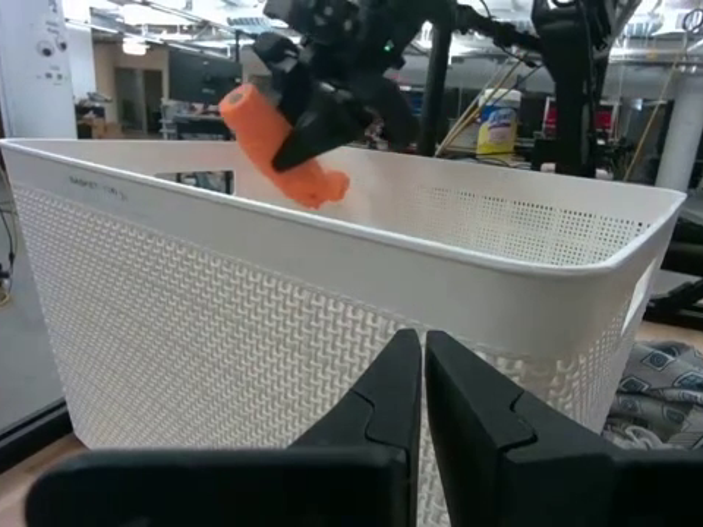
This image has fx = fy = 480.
**Find the distance between pixel x=459, y=199 and the camera.
1. 24.5 cm 2. 37.6 cm**
2.

**pixel x=516, y=281 or pixel x=564, y=221 nearer to camera
1. pixel x=516, y=281 2. pixel x=564, y=221**
1.

**Is pixel x=399, y=125 out past 15 cm from the camera?
1. No 2. Yes**
2.

**For this image, determine the depth of pixel x=300, y=393.
1. 16.7 cm 2. 34.2 cm**
1.

